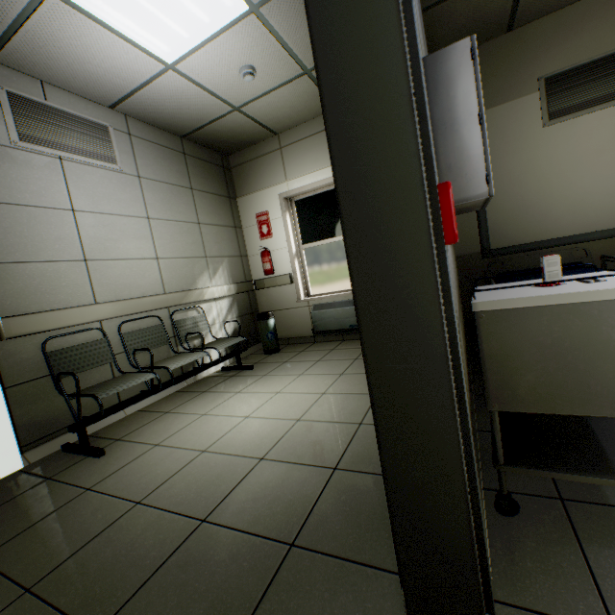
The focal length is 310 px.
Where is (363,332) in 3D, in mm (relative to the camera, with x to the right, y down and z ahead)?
(145, 63, 793)

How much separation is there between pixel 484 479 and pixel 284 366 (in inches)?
108

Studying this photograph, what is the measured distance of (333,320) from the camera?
470 centimetres

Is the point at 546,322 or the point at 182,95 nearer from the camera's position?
the point at 546,322

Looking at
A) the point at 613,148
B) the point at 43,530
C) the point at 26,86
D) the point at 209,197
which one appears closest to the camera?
the point at 43,530

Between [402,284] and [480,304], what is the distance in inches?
21.9

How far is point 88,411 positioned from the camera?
290 centimetres

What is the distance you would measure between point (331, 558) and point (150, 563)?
777 millimetres

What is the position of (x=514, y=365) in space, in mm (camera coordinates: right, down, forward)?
(740, 208, 1099)

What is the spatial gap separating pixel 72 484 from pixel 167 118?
3919mm

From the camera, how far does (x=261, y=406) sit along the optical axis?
2.77 metres

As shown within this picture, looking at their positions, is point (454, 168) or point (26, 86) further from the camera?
point (26, 86)

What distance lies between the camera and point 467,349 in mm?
3018

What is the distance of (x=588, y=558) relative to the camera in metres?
1.01

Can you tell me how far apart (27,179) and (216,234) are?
2.29 metres

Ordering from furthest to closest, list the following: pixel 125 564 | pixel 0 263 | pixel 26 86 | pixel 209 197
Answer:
pixel 209 197, pixel 26 86, pixel 0 263, pixel 125 564

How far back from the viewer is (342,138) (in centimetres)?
74

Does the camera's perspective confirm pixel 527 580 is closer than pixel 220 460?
Yes

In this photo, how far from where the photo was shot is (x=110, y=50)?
8.71 feet

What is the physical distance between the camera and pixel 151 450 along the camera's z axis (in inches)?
91.5

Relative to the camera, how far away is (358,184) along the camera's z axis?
0.74 m

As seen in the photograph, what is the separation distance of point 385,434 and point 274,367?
10.7ft

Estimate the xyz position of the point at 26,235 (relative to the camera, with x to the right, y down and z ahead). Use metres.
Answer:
(-2.40, -0.61, 2.63)
